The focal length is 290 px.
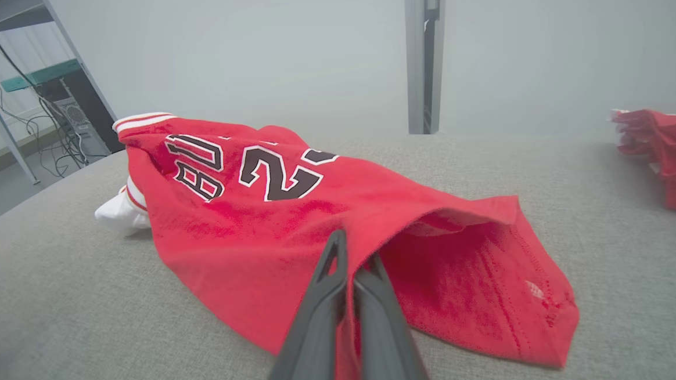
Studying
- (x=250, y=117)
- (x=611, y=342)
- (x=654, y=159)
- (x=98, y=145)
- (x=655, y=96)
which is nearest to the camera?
(x=611, y=342)

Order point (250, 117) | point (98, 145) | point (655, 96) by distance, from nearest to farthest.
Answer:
1. point (655, 96)
2. point (250, 117)
3. point (98, 145)

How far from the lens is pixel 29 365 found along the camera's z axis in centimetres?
18.7

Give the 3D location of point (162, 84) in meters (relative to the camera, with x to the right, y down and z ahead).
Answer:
(-0.501, -0.302, 0.843)

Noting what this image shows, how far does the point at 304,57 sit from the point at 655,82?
68.6cm

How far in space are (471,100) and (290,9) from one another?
0.432 metres

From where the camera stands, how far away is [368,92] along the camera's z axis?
2.219 feet

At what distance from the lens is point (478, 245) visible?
0.597 ft

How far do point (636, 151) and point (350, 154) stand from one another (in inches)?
11.43

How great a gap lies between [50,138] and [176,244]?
2981 mm

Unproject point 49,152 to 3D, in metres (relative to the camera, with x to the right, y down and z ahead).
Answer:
(-2.091, -0.270, 2.059)

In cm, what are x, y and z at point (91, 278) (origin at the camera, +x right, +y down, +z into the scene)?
(-21.4, 7.7, 24.1)

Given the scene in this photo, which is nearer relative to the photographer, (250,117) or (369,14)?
(369,14)

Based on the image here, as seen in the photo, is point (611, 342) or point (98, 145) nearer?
point (611, 342)

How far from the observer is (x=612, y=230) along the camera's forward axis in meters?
0.192

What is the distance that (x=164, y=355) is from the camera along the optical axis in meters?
0.173

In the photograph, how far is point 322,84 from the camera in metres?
0.698

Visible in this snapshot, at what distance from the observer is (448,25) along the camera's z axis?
56.1 cm

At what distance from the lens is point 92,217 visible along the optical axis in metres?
0.329

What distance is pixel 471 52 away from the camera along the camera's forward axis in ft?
1.879

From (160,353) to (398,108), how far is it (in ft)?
2.076

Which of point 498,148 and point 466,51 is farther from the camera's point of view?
point 466,51

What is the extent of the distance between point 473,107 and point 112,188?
667 mm
